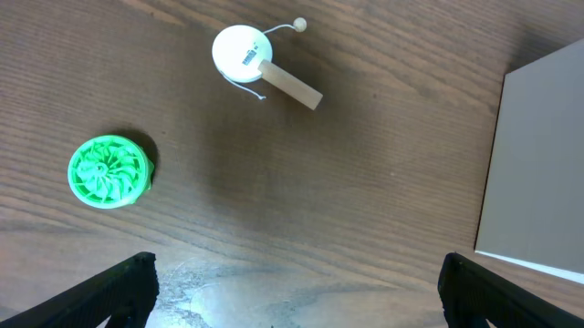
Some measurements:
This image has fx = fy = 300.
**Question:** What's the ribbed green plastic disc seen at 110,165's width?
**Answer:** 0.052 m

